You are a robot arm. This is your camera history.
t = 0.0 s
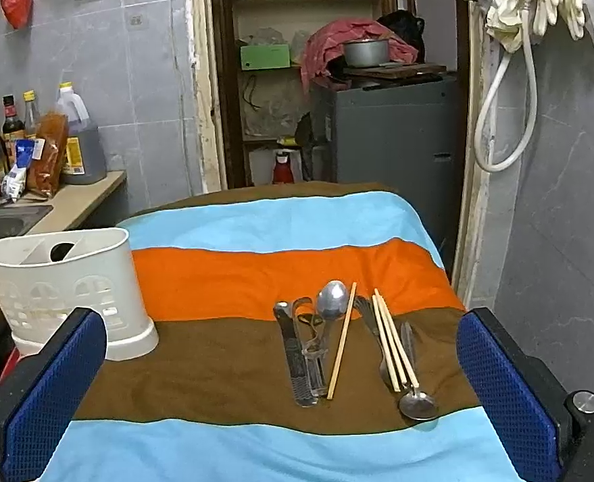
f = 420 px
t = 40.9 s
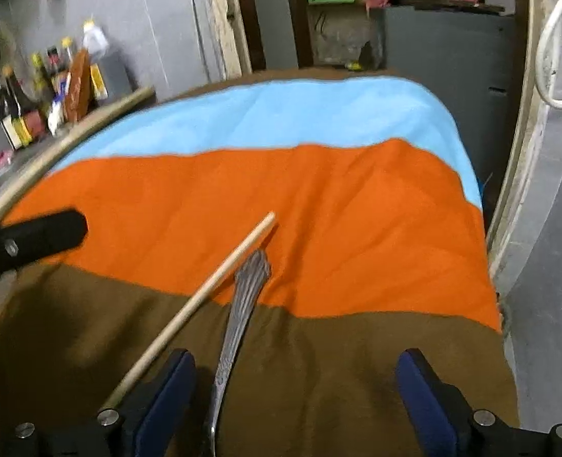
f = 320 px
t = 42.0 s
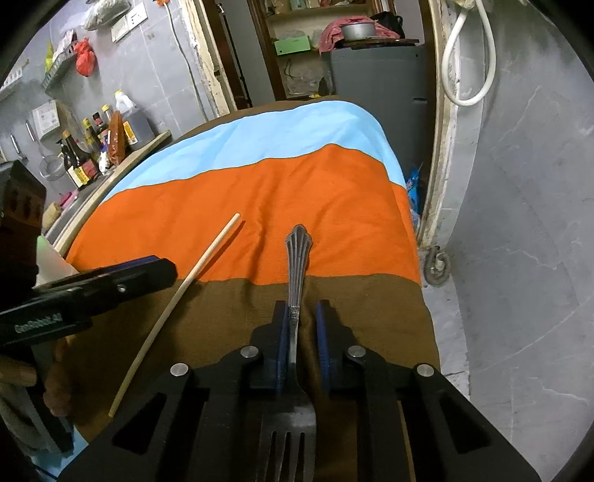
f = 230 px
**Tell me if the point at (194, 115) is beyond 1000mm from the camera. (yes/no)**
No

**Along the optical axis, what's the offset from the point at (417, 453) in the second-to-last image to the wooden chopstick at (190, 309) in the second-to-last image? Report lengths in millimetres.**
62mm

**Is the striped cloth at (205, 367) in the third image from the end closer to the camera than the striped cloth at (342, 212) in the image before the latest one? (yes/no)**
No

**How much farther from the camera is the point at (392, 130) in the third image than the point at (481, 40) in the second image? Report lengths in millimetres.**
188mm

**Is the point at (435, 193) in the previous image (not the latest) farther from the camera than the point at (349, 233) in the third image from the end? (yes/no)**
No

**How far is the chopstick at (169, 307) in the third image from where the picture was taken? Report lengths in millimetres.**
134mm

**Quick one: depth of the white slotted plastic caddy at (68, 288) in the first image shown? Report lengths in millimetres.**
358mm

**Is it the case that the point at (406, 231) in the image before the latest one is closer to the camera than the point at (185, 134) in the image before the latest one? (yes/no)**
Yes

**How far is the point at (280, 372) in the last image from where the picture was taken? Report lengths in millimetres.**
71mm

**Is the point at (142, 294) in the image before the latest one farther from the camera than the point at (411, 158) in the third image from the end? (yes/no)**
No

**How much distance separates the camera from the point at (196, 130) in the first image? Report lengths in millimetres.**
966mm

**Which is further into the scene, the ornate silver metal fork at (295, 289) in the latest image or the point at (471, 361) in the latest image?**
The point at (471, 361) in the latest image

